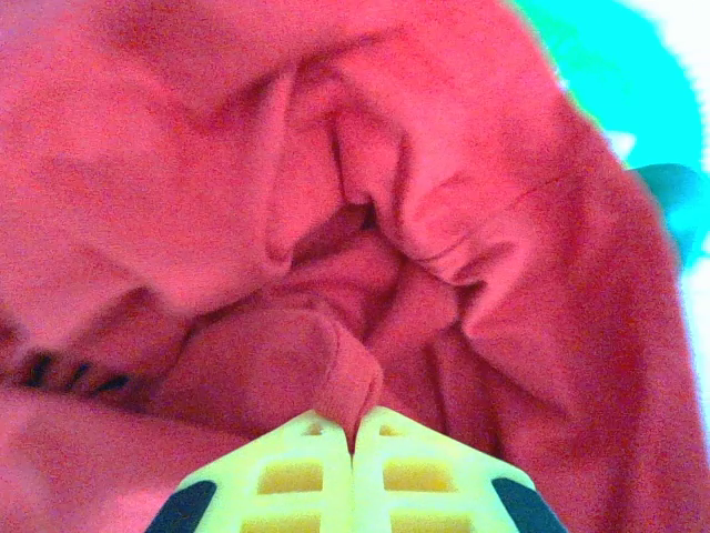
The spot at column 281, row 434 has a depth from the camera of 77 millimetres.
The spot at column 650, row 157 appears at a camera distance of 200 millimetres.
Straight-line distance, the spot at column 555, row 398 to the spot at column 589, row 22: 185 millimetres.
